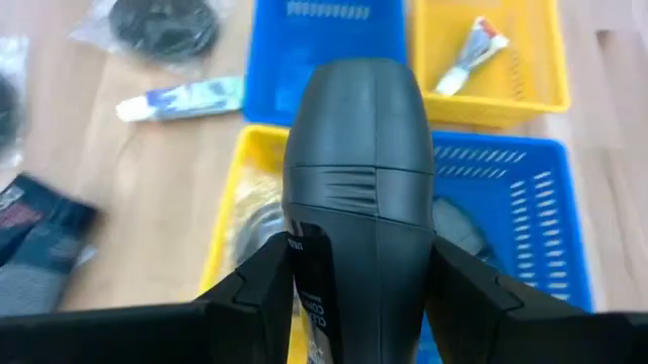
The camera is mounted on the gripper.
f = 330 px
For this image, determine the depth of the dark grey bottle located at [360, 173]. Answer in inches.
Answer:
The dark grey bottle located at [360, 173] sits about 3.2 in away.
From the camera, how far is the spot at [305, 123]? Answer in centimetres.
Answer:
Roughly 8.9 cm from the viewpoint.
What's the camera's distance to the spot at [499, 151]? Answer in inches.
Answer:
That's 9.2 in.
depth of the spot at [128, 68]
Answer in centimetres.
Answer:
I'd say 28.6 cm.
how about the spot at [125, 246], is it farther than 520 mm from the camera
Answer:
no
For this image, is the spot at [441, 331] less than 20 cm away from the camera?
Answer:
yes
